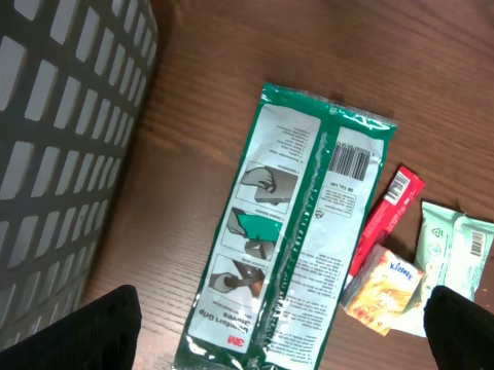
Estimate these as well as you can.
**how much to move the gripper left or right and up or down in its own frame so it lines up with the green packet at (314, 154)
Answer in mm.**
Right by 32 millimeters, down by 45 millimeters

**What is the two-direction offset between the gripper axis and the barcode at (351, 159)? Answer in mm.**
Right by 69 millimeters, down by 50 millimeters

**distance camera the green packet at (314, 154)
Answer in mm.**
326 millimeters

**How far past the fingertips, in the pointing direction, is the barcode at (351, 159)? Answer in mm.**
235 millimeters

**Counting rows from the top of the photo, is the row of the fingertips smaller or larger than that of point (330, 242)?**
Larger

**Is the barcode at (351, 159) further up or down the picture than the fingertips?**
Up

